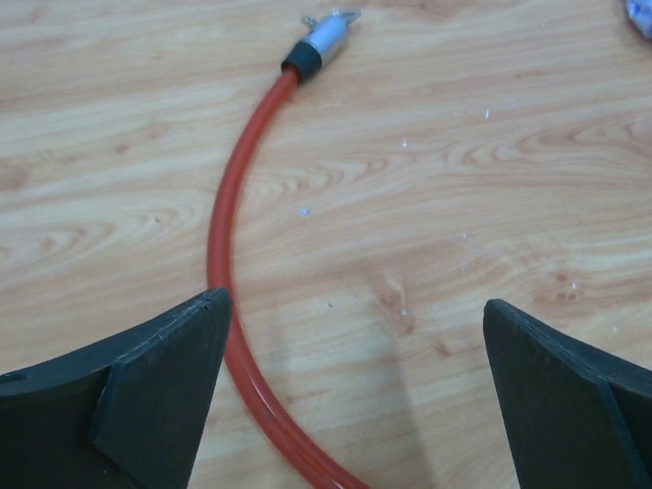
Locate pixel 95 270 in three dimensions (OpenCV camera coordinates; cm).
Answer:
(-12.7, 1.4, 25.2)

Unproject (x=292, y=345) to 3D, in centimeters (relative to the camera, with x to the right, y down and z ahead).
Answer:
(-1.6, 5.0, 21.9)

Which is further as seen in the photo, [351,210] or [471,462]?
[351,210]

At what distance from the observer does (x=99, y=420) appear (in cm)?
7.9

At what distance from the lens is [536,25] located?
0.347 m

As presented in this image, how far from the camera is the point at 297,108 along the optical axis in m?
0.312

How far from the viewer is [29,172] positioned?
0.975ft

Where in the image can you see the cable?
(225,233)

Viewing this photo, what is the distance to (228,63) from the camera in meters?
0.346

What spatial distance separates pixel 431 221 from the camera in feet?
0.827

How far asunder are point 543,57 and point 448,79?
8.0 cm

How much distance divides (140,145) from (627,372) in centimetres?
30.2

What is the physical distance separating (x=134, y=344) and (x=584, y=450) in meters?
0.094

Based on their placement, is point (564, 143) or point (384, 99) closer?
point (564, 143)

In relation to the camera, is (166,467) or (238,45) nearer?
(166,467)

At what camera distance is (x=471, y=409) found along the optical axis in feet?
0.638

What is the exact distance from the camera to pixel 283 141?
0.296m
